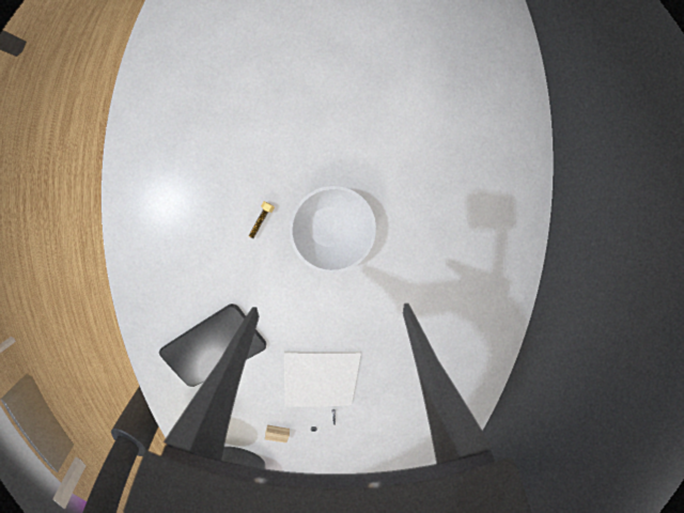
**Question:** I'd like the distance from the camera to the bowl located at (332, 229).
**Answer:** 0.281 m.

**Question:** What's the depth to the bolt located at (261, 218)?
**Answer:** 0.259 m.

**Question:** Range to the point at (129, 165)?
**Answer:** 0.219 m.

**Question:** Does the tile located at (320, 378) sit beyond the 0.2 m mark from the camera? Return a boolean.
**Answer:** True

